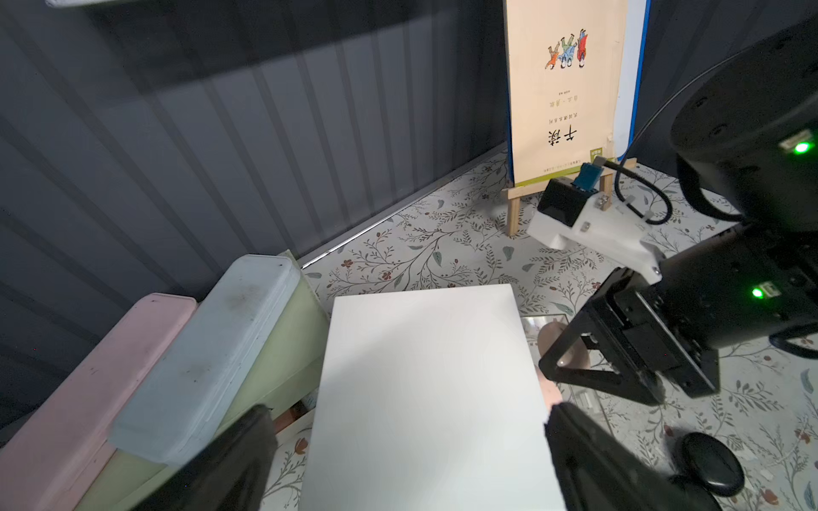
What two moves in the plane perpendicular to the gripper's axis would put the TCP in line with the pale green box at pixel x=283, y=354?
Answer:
The gripper should go 12.9 centimeters left and 13.1 centimeters down.
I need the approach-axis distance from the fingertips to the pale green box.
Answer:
Around 15.9 centimeters forward.
